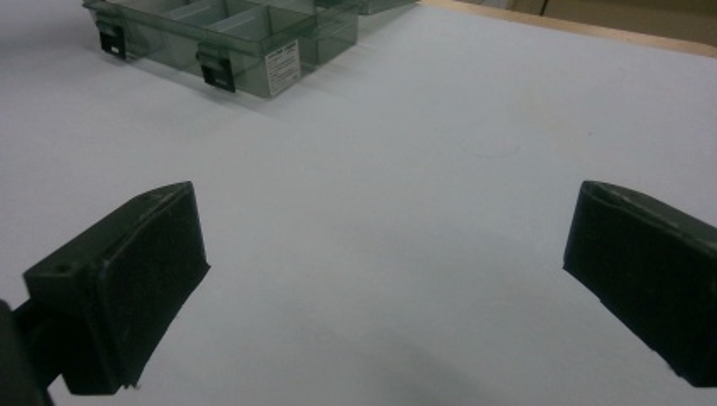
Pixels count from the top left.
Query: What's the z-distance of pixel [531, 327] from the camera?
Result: From the viewpoint of this photo, pixel [531, 327] is 14.3 centimeters away.
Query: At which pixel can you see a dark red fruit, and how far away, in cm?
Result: I don't see a dark red fruit.
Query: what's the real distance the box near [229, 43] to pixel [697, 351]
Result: The direct distance between the box near [229, 43] and pixel [697, 351] works out to 26.1 centimeters.
